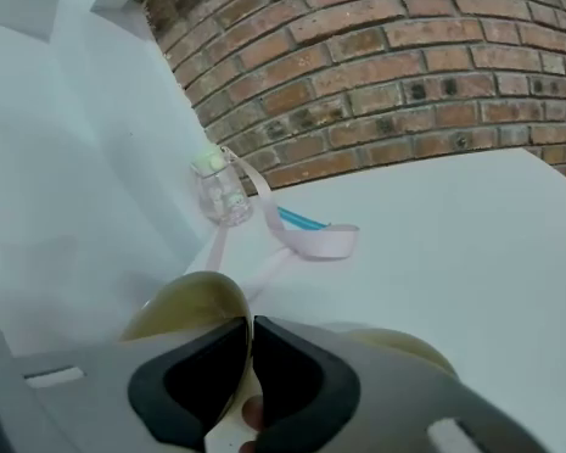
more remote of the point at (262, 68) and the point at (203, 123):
the point at (203, 123)
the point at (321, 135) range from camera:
397 millimeters
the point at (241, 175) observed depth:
474 millimeters
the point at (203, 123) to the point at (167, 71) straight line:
179 millimeters
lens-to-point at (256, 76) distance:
338 millimeters
